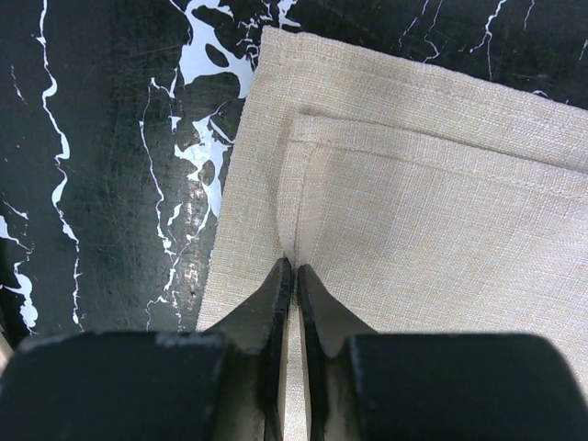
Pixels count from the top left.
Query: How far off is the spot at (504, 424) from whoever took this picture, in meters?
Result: Maybe 0.029 meters.
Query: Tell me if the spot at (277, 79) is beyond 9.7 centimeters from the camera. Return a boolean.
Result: true
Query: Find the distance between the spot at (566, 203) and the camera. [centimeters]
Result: Estimated at 13.3 centimeters.
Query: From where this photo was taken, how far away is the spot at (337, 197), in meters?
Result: I'd estimate 0.140 meters.
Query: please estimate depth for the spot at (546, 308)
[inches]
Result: It's about 5.8 inches away.
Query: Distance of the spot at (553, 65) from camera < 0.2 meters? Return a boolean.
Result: true
